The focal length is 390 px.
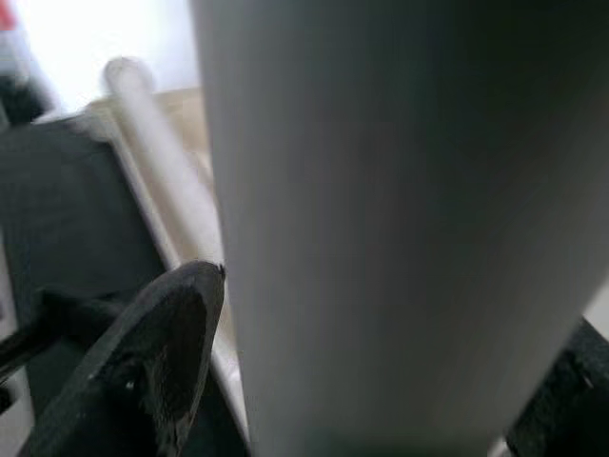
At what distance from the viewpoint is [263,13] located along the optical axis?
0.042m

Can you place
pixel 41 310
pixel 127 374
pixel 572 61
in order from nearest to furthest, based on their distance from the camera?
pixel 572 61, pixel 127 374, pixel 41 310

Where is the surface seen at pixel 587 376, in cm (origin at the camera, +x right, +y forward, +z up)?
(4.5, 6.1, -2.4)

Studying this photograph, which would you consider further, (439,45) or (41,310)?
(41,310)

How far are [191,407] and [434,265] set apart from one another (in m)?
0.055

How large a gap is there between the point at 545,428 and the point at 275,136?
2.56 inches

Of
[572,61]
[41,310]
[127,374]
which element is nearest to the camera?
[572,61]

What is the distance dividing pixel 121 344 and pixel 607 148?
0.072 metres

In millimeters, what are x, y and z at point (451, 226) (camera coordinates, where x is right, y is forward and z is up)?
(18, 46, 0)

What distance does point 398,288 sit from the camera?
0.050 metres

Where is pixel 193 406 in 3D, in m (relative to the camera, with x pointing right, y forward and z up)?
(-0.022, 0.075, -0.035)

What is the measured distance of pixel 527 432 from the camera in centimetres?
6.6

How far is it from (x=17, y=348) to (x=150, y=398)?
5.94 inches

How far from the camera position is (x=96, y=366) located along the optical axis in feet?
0.197

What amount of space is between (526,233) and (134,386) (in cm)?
5.9

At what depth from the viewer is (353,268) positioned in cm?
5.0

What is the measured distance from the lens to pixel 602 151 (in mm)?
43

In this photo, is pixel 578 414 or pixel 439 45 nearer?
pixel 439 45

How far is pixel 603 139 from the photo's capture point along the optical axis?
4.2 cm

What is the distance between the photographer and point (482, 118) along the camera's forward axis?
0.040 m

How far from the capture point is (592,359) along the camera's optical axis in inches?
2.43

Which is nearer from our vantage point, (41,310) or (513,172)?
(513,172)

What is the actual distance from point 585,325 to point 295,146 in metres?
0.059
